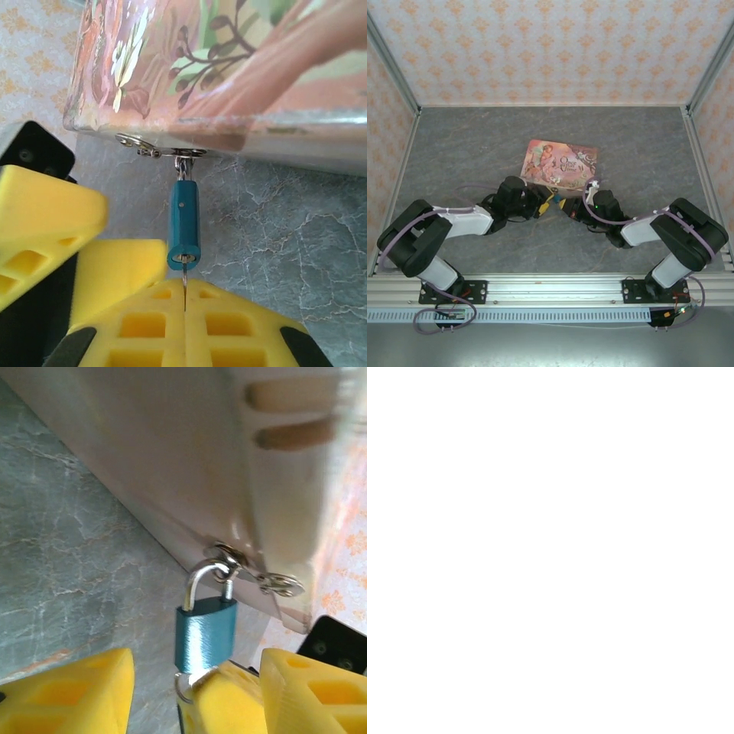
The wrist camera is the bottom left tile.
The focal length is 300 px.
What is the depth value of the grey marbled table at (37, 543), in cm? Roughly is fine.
Approximately 11 centimetres.
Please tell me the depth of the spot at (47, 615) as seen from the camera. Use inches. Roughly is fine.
Estimated at 5 inches.
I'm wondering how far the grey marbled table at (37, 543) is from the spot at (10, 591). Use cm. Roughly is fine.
Just about 2 centimetres.
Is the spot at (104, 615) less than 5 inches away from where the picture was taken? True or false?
false
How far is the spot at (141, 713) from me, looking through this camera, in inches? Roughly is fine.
It's 9 inches away.
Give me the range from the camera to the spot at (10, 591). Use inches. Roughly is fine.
Depth: 4 inches.
